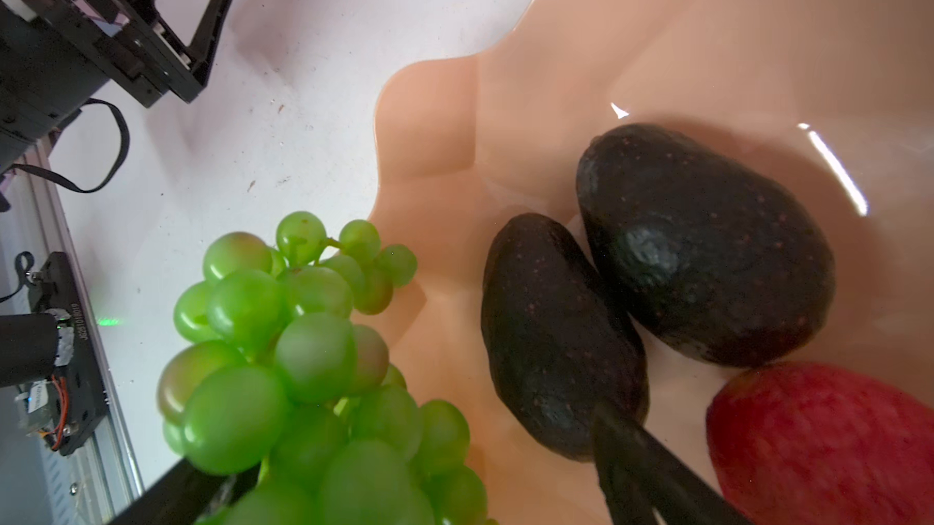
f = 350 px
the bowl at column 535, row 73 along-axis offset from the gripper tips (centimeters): 10.4
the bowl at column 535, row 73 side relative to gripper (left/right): right
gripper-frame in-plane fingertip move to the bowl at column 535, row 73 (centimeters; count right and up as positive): [5.0, 7.2]
